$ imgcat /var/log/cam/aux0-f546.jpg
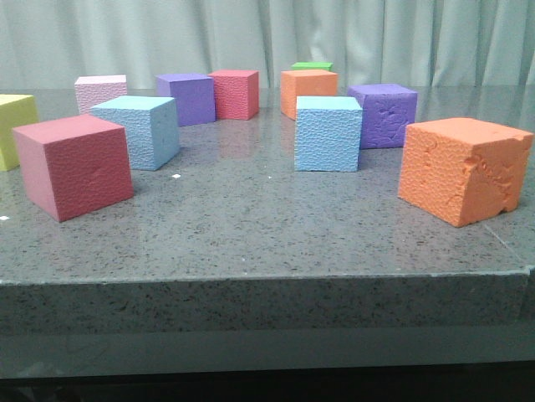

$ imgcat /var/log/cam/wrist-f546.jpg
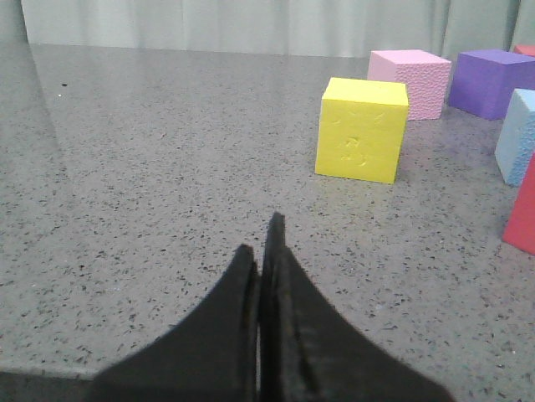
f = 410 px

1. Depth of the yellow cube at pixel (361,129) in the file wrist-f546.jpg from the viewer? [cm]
29.7cm
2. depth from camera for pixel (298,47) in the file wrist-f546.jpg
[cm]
71.7cm
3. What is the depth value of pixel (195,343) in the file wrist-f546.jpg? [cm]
6.8cm
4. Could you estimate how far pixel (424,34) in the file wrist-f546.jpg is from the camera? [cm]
68.9cm
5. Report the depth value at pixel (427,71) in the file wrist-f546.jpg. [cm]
41.3cm
